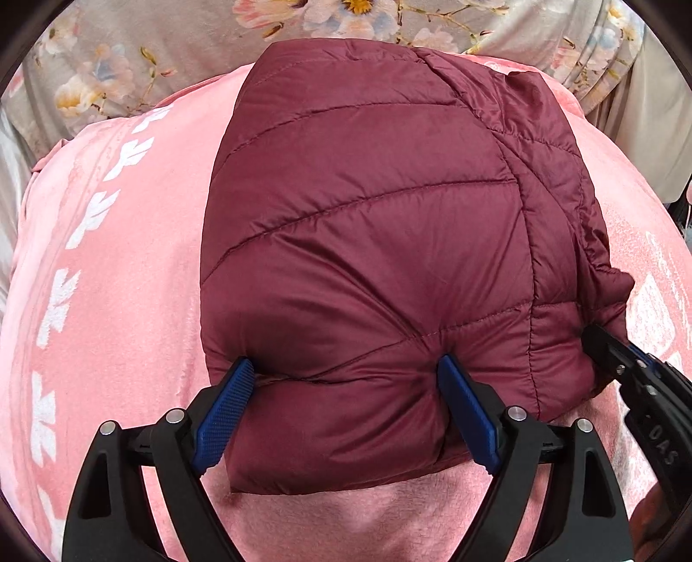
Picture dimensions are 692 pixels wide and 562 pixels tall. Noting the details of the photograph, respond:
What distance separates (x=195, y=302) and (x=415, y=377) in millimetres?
155

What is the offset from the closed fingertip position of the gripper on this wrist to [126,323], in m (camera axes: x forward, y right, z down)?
(0.033, -0.181, -0.007)

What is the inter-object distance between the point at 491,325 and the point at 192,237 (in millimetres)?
229

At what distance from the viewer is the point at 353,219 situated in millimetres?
100

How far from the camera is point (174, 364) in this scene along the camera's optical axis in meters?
0.147

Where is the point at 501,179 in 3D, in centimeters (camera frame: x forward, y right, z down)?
(10.3, 7.3, -5.2)

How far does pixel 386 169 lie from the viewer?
10.2cm

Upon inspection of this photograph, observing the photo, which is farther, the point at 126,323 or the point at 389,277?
the point at 126,323

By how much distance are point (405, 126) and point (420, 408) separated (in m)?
0.125

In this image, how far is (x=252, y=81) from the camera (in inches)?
5.24

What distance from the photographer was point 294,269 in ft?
0.325

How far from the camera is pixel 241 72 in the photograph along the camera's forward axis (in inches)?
15.68

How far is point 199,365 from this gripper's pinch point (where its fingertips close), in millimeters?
96

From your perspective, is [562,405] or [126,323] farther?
[126,323]

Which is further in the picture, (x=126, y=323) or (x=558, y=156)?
(x=126, y=323)

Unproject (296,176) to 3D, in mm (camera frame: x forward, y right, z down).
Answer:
(103, -21, -47)

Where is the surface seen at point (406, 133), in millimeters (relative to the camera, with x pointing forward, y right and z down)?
(105, 27, -71)

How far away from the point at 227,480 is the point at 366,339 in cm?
11.4

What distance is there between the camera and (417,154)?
4.06 inches

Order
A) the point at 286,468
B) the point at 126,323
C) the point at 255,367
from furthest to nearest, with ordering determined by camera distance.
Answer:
the point at 126,323, the point at 255,367, the point at 286,468

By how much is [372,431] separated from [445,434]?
0.108 feet

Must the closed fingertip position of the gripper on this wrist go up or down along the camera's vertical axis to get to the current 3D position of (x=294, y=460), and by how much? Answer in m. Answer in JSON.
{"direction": "down", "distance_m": 0.033}

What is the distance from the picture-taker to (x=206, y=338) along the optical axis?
0.384 feet

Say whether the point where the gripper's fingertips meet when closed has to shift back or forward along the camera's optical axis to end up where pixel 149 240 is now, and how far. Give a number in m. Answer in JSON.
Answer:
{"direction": "forward", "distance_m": 0.078}

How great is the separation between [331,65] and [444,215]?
117 mm

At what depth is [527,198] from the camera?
0.102m

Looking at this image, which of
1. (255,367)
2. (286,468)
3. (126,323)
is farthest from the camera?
(126,323)
